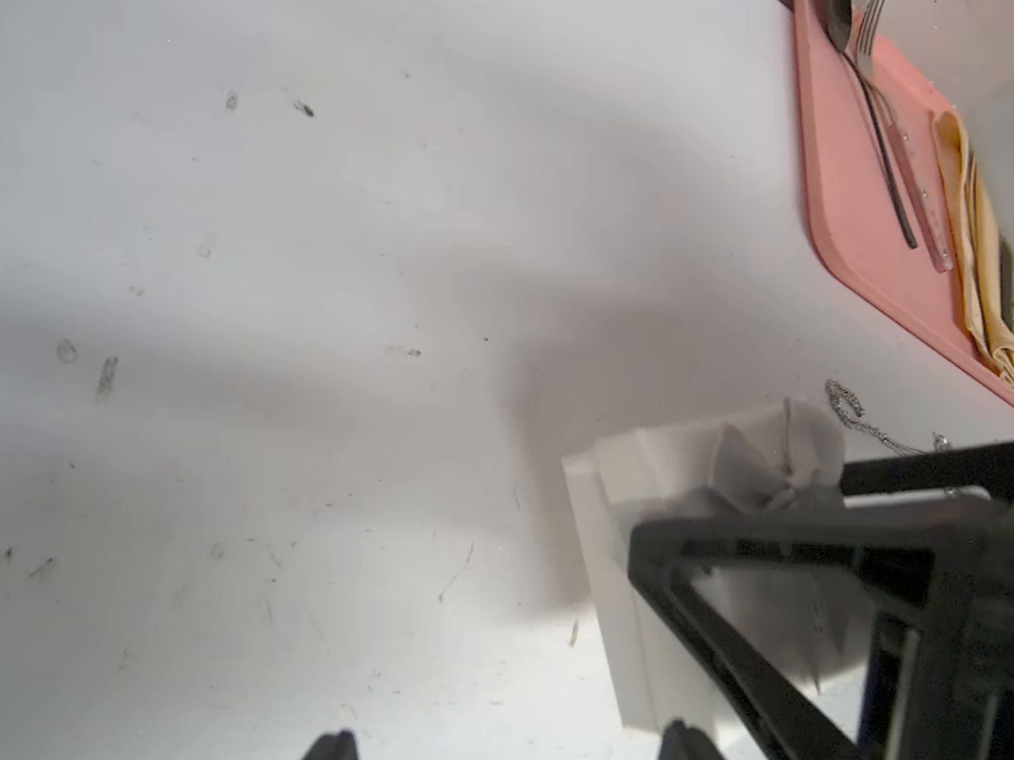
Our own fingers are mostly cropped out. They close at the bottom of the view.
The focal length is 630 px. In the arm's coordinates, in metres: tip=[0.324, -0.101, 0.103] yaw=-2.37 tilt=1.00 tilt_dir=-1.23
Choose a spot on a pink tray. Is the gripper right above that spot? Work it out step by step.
Pink tray: pixel (837, 173)
Spot straight below the gripper: (320, 727)
Error right in the picture ≈ 0.308 m
Error up in the picture ≈ 0.307 m
Picture right, in the arm's axes = (cos(yaw), sin(yaw)) = (cos(-2.37), sin(-2.37)) = (-0.717, -0.697)
Picture up, in the arm's axes = (-sin(yaw), cos(yaw)) = (0.697, -0.717)
Move = error right × picture right + error up × picture up = 0.308 × (-0.717, -0.697) + 0.307 × (0.697, -0.717) = (-0.007, -0.435) m
Target = tip + move = (0.324, -0.101) + (-0.007, -0.435) = (0.317, -0.536) m
Distance to move = √((-0.007)² + (-0.435)²) = 0.435 m
Lined up (within 0.02 m)? 0.435 ≥ 0.02, so no
